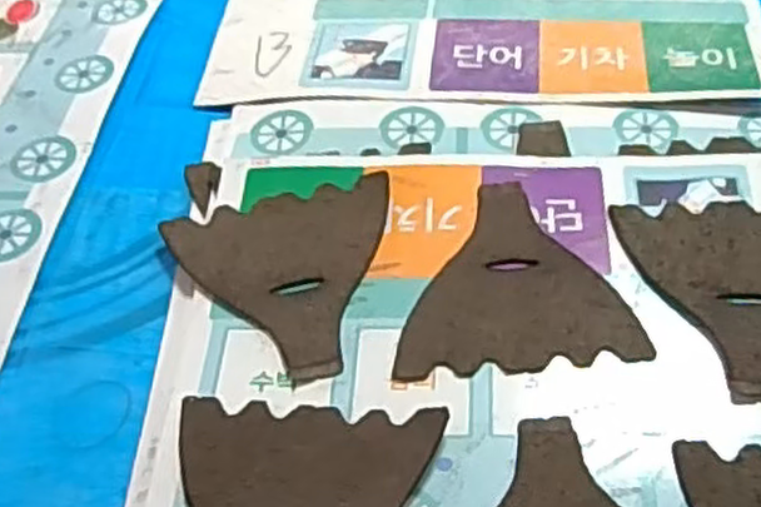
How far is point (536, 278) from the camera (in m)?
0.499
